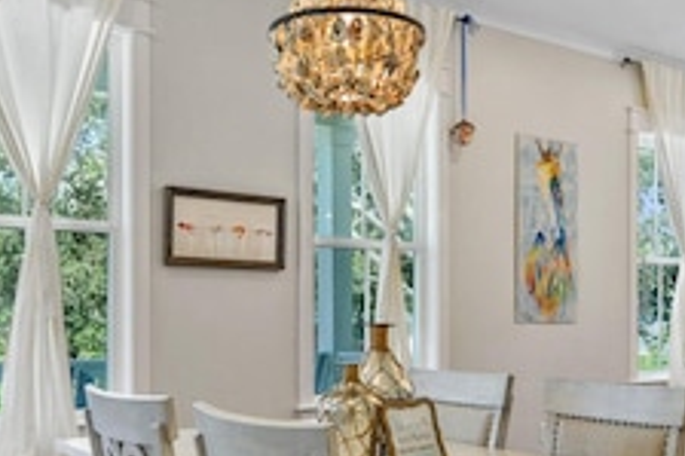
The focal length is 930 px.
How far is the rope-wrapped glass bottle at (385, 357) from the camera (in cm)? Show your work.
Edges: (373, 321), (401, 400)
Physical span ≈ 21.3 cm
Apparent span = √((401 - 373)² + (400 - 321)²) = 84 px
Depth = focal length × physical span / apparent span = 930 × 21.3 / 84 = 235.8 cm
